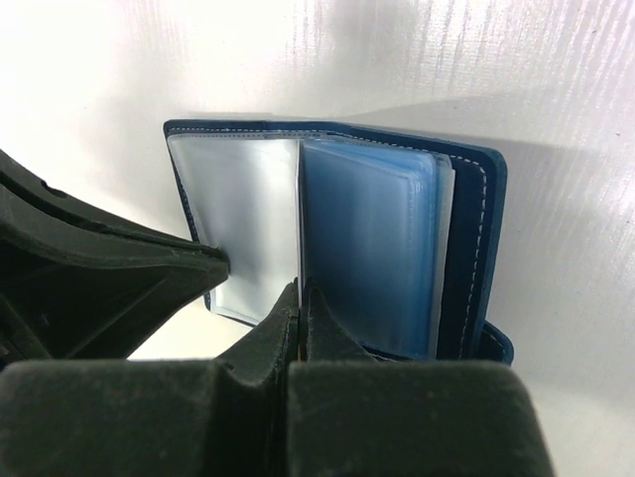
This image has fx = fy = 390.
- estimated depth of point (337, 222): 13 cm
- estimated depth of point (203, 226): 19 cm
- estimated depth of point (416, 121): 12 cm
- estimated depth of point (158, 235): 16 cm
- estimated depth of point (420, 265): 12 cm
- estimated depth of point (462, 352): 13 cm
